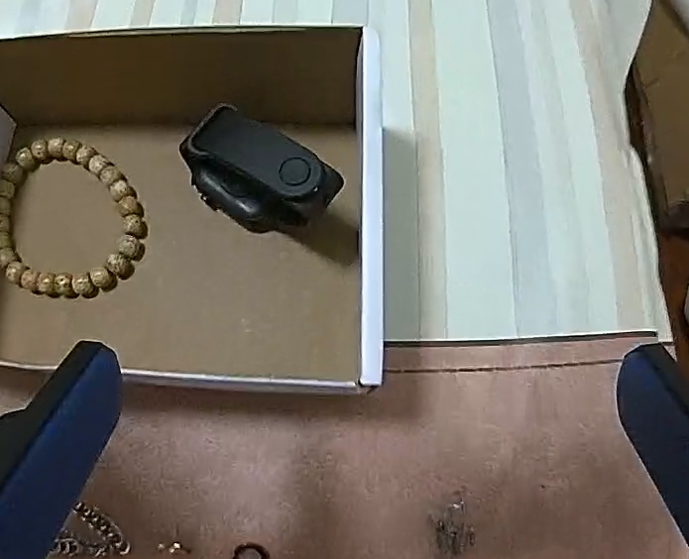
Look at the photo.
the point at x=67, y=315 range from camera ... 24.6cm
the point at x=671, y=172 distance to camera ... 62.4cm
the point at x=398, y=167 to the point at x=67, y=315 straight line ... 15.8cm
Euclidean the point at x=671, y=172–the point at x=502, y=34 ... 45.7cm
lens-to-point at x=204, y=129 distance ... 21.5cm
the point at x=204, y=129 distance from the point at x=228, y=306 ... 7.3cm
